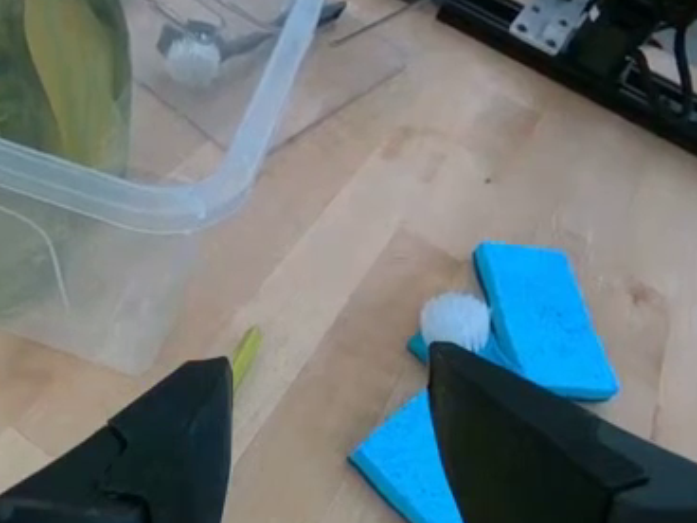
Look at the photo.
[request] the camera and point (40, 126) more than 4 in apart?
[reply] yep
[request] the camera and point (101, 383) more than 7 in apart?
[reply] yep
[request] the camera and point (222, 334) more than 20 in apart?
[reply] nope
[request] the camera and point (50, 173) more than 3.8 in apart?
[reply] yep
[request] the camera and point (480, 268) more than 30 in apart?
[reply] nope
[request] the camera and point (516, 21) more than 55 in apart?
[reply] nope
